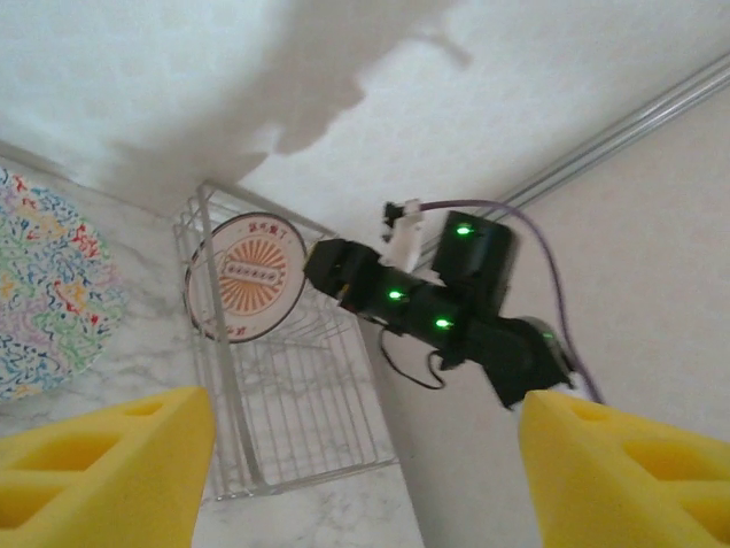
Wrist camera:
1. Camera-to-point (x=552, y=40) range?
Roughly 56.7 centimeters
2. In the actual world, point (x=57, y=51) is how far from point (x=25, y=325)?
Roughly 26.3 centimeters
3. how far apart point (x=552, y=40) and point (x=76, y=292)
Roughly 63.9 centimeters
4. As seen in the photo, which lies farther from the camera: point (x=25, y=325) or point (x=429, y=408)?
Point (x=429, y=408)
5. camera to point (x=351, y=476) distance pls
Roughly 69.8 centimeters
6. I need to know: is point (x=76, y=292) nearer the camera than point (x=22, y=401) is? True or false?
False
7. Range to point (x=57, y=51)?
Roughly 42.3 centimeters
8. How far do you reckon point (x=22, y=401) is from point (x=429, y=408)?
Roughly 65.9 centimeters
